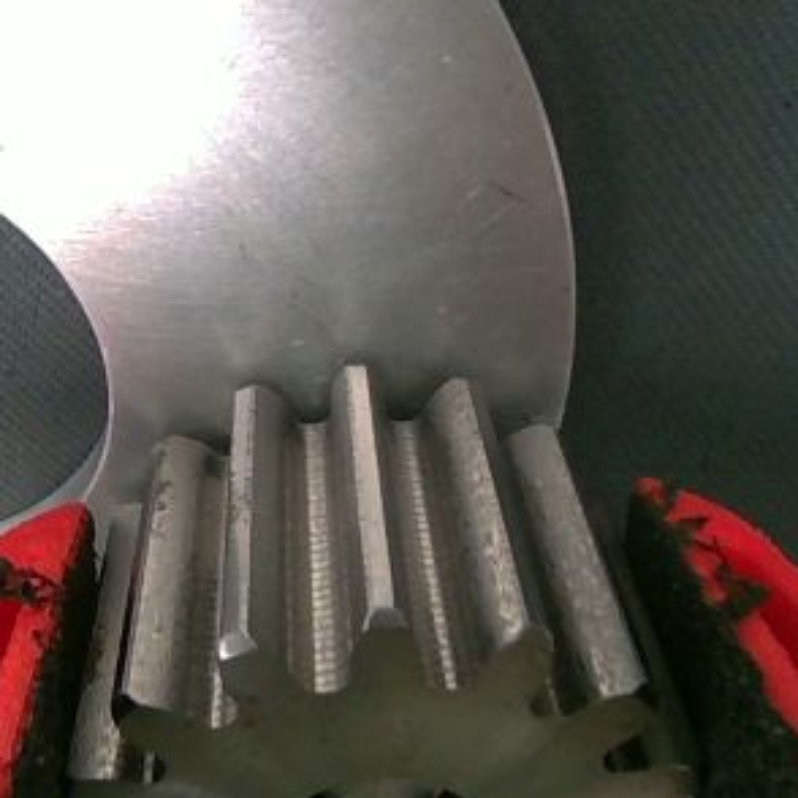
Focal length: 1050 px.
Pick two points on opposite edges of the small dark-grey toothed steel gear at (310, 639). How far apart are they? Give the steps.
Real size ≈ 4.0 cm
Opposite edges: (96, 639), (631, 639)
Size in the image = 631 - 96 = 535 px
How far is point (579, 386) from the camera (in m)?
0.10
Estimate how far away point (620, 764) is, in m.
0.08
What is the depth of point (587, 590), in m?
0.08
